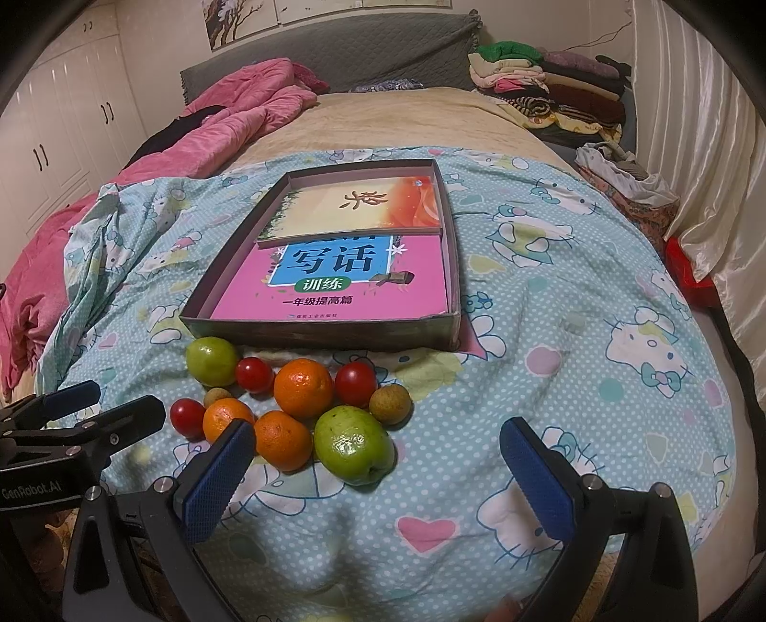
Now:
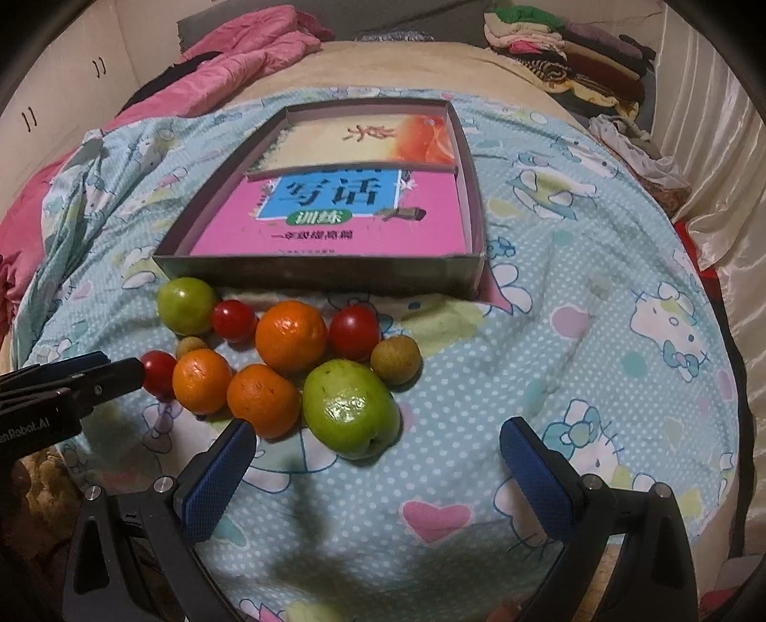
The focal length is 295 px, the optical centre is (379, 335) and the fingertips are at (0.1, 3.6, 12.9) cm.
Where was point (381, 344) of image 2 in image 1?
[377, 392]
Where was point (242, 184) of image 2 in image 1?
[253, 251]
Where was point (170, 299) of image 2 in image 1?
[198, 356]
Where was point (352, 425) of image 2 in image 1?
[354, 456]
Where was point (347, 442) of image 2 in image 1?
[350, 470]
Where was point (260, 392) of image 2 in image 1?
[279, 432]
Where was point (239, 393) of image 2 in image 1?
[261, 434]
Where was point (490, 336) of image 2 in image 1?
[468, 380]
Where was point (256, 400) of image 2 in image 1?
[276, 439]
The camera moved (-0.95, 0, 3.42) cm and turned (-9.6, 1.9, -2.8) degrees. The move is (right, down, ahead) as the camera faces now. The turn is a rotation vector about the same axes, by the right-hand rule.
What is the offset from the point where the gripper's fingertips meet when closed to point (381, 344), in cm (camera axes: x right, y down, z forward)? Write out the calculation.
In image 1: (377, 392)
Lens distortion: small
With the camera's turn undone = (377, 392) rotated by (9.6, -1.9, 2.8) degrees = (366, 342)
Shift in x = 366 - 381 = -15 px
Pixels from centre = 366 - 379 = -13 px
Depth = (focal length × move right - pixels from centre × move ahead) / shift = (295 × (-0.95) - (-13) × 3.42) / (-15) = (-280.25 - (-44.46)) / (-15) = -235.79 / (-15) = 15.7 cm
Right of the camera = (x - centre x) × depth / focal length = (381 - 379) × 15.7 / 295 = 0.1 cm
Down from the camera = (y - centre y) × depth / focal length = (344 - 335) × 15.7 / 295 = 0.5 cm
From the fingertips = (right, down, depth) - fingertips = (0.1, 0.5, 15.7) - (0.1, 3.6, 12.9) = (0.0, -3.1, 2.8) cm
Between the fingers? no
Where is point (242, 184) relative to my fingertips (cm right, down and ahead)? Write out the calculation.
In image 1: (253, 251)
Lens distortion: too large to triangulate
Depth ≈ 24.3 cm
Right of the camera ≈ -13.8 cm
Down from the camera ≈ -15.1 cm
From the fingertips = (right, down, depth) - fingertips = (-13.8, -15.1, 24.3) - (0.1, 3.6, 12.9) = (-13.9, -18.7, 11.4) cm
Between the fingers? no
